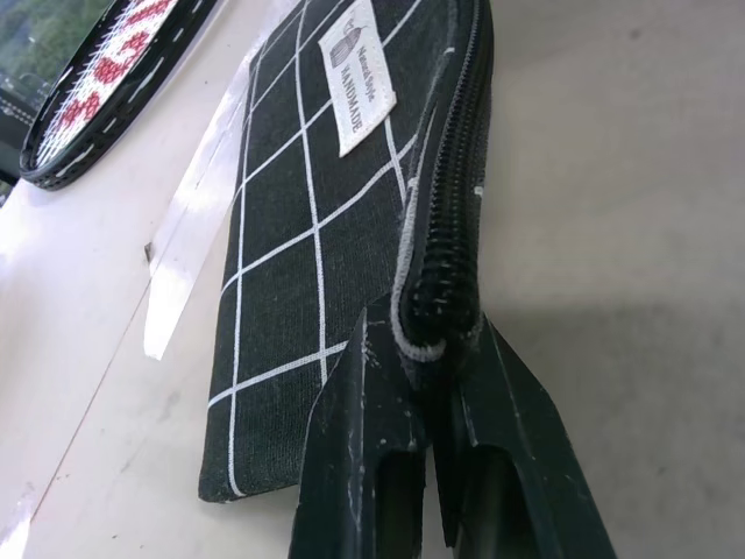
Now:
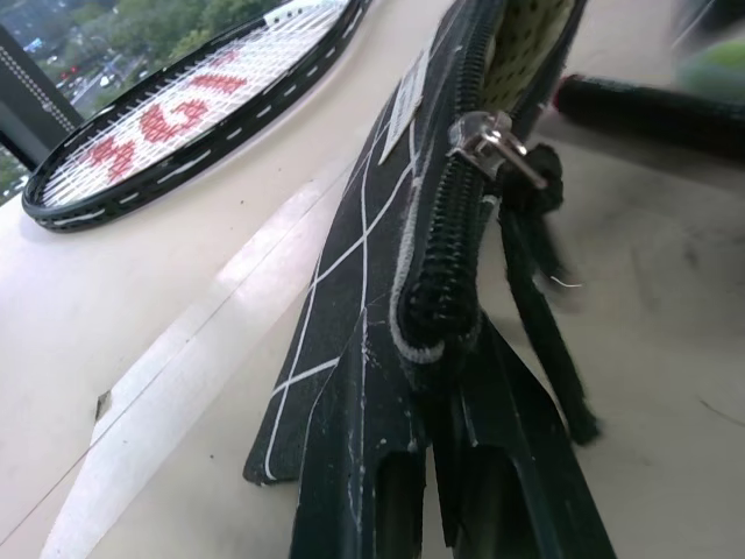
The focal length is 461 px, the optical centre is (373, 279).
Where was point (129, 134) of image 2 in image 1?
[89, 89]
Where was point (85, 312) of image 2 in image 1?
[110, 216]
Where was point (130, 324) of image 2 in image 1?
[148, 200]
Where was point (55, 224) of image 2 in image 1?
[57, 176]
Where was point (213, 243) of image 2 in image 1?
[192, 119]
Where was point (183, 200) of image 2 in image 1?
[156, 109]
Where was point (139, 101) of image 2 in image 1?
[86, 64]
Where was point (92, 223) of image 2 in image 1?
[86, 162]
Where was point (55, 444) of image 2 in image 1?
[124, 293]
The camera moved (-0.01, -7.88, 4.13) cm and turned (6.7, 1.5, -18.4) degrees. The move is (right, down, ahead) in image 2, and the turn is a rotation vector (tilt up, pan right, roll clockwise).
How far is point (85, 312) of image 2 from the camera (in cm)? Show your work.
In image 1: (110, 216)
Lens distortion: small
Without the rotation = (110, 216) rotated by (-6.7, -1.5, 18.4) degrees = (124, 188)
Disparity in y = 188 − 312 = -124 px
Pixels from centre = 188 − 279 = -91 px
Depth = (focal length × move down − pixels from centre × move ahead) / disparity = (461 × (-7.88) − (-91) × 4.13) / (-124) = (-3632.68 − (-375.83)) / (-124) = -3256.85 / (-124) = 26.3 cm
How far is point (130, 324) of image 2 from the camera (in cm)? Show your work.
In image 1: (148, 200)
Lens distortion: small
Without the rotation = (148, 200) rotated by (-6.7, -1.5, 18.4) degrees = (166, 185)
Disparity in y = 185 − 324 = -139 px
Pixels from centre = 185 − 279 = -94 px
Depth = (focal length × move down − pixels from centre × move ahead) / disparity = (461 × (-7.88) − (-94) × 4.13) / (-139) = (-3632.68 − (-388.22)) / (-139) = -3244.46 / (-139) = 23.3 cm
